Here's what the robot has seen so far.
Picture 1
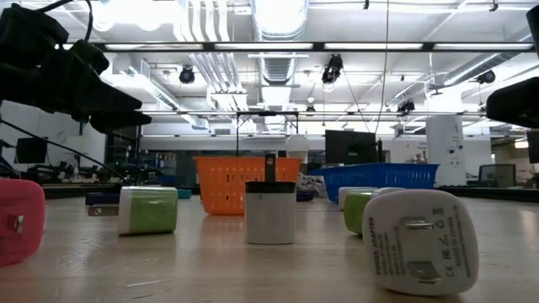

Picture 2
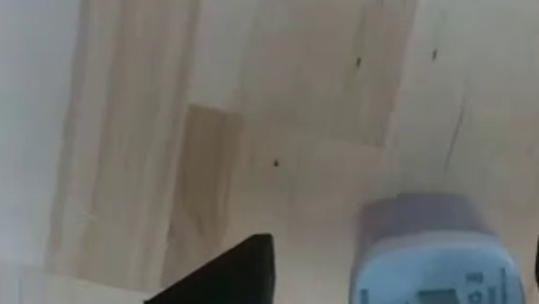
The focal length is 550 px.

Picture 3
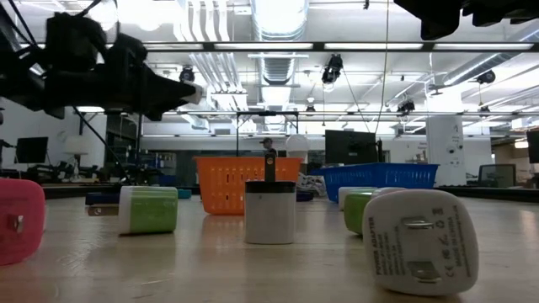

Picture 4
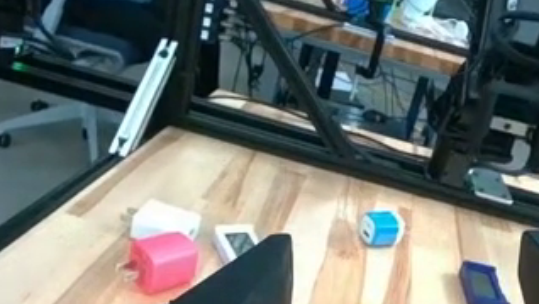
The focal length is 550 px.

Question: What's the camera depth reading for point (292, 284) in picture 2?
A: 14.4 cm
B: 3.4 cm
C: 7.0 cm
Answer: A

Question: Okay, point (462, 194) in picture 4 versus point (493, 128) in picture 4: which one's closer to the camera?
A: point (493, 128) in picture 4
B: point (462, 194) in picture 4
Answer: A

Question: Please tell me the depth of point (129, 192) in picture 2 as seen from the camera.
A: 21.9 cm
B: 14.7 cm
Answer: B

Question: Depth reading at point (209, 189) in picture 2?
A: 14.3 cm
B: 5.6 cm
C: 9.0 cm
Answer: A

